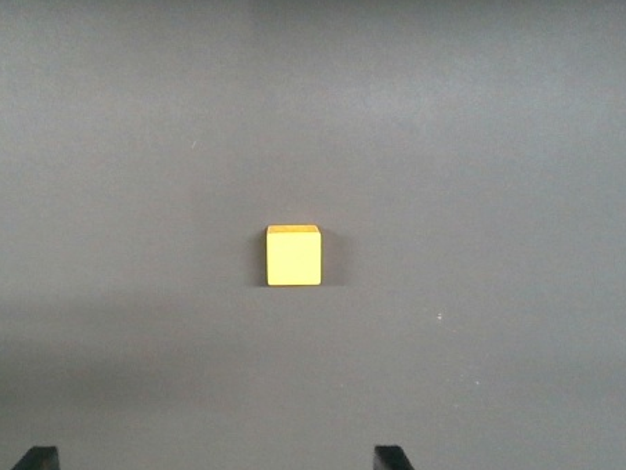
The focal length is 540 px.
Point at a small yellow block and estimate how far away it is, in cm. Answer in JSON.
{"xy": [290, 245], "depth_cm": 49.8}
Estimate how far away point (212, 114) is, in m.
0.526
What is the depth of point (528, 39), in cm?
49.7
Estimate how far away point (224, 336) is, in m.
0.578
